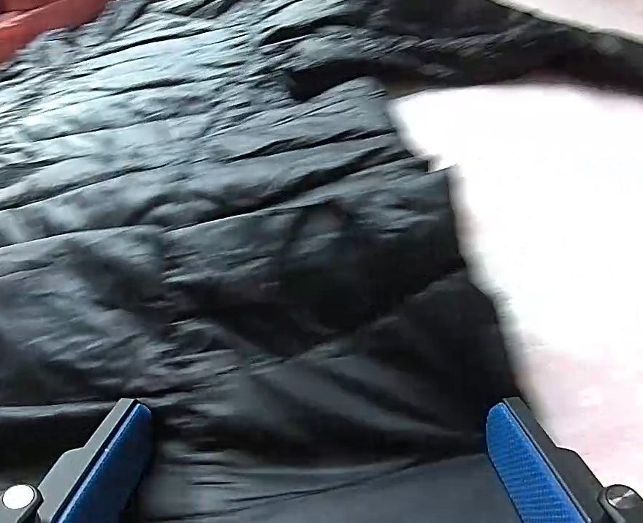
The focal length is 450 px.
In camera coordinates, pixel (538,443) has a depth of 8 centimetres.
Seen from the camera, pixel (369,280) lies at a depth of 14 centimetres.
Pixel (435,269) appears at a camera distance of 14 centimetres.
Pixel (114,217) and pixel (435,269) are 13 centimetres apart.
